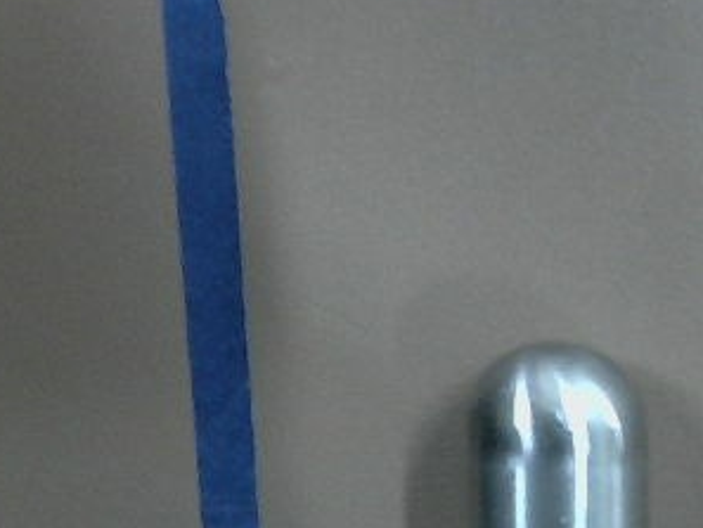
Please tell me the depth of the spot at pixel (443, 500) as seen from the camera. Reply in plain English.
Answer: The camera is 0.161 m from the spot at pixel (443, 500).
How far does the camera sit from the spot at pixel (230, 119)? Reply in plain English.
Answer: Somewhere near 0.163 m.
dist the spot at pixel (491, 498) to the spot at pixel (540, 484)? Reply in plain English.
Answer: Around 0.008 m.
I'd like to know the distance between the spot at pixel (230, 119) and the spot at pixel (443, 500). Reply in plain English.
Answer: About 0.064 m apart.
